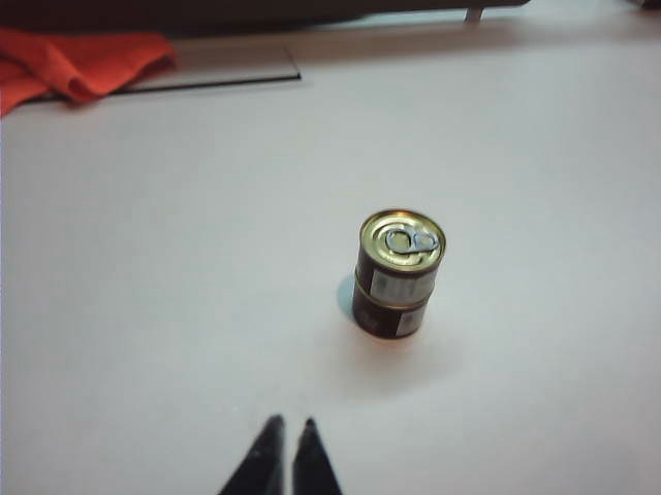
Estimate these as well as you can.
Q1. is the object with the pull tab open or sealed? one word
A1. Sealed

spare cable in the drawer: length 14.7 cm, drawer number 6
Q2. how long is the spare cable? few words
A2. 14.7 cm

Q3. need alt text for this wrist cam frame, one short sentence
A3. A small dark can with a gold-coloured lid stands on a pale surface, with a red-orange cloth in the top left corner.

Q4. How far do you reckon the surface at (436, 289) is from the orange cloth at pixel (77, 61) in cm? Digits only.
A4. 47.6

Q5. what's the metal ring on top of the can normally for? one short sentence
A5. It's pulled to open the lid.

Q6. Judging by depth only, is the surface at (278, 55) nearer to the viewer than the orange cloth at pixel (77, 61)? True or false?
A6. false

